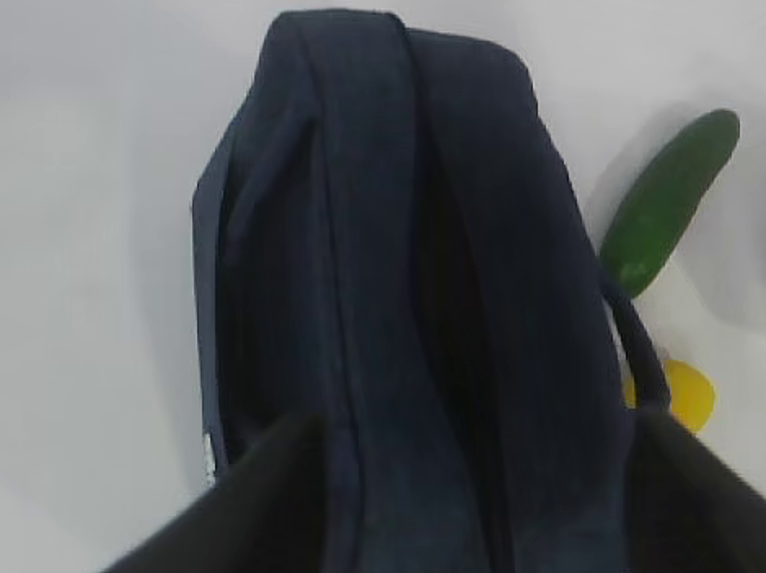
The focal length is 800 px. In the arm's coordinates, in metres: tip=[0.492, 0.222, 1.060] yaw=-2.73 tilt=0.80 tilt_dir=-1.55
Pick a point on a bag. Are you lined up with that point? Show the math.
Bag: at (400, 282)
Spot straight below the gripper: (242, 523)
Offset right in the image ≈ 0.018 m
Offset up in the image ≈ 0.064 m
Image right, in the arm's axes = (cos(yaw), sin(yaw)) = (cos(-2.73), sin(-2.73)) = (-0.916, -0.400)
Image up, in the arm's axes = (-sin(yaw), cos(yaw)) = (0.400, -0.916)
Move = offset right × image right + offset up × image up = 0.018 × (-0.916, -0.400) + 0.064 × (0.400, -0.916) = (0.009, -0.066) m
Goal = tip + move = (0.492, 0.222) + (0.009, -0.066) = (0.501, 0.156) m
Length of the move = √(0.009² + (-0.066)²) = 0.067 m
Lined up (within 0.02 m)? 0.067 ≥ 0.02, so no
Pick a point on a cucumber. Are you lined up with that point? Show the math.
Cucumber: at (660, 204)
Spot straight below the gripper: (242, 523)
Offset right in the image ≈ 0.222 m
Offset up in the image ≈ 0.186 m
Image right, in the arm's axes = (cos(yaw), sin(yaw)) = (cos(-2.73), sin(-2.73)) = (-0.916, -0.400)
Image up, in the arm's axes = (-sin(yaw), cos(yaw)) = (0.400, -0.916)
Move = offset right × image right + offset up × image up = 0.222 × (-0.916, -0.400) + 0.186 × (0.400, -0.916) = (-0.129, -0.259) m
Goal = tip + move = (0.492, 0.222) + (-0.129, -0.259) = (0.363, -0.037) m
Length of the move = √((-0.129)² + (-0.259)²) = 0.289 m
Lined up (within 0.02 m)? 0.289 ≥ 0.02, so no
